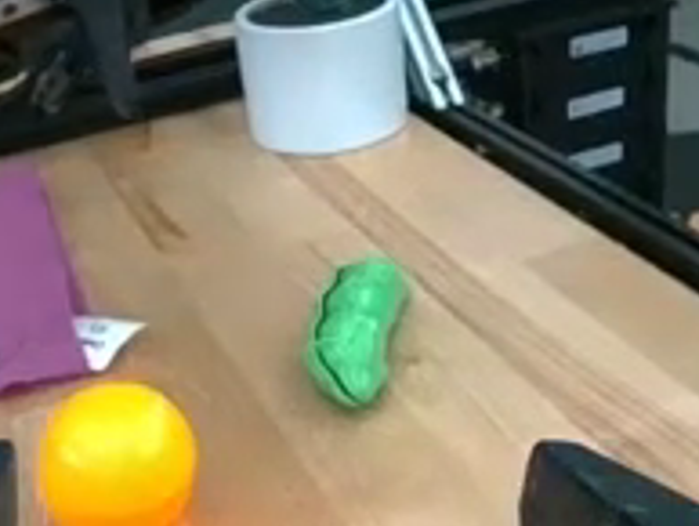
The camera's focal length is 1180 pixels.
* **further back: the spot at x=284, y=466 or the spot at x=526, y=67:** the spot at x=526, y=67
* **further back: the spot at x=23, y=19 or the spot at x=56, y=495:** the spot at x=23, y=19
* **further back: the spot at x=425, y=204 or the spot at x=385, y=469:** the spot at x=425, y=204
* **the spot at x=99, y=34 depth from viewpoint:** 0.42m
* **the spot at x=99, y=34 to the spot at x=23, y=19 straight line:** 0.04m
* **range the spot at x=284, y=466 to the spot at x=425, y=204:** 0.22m
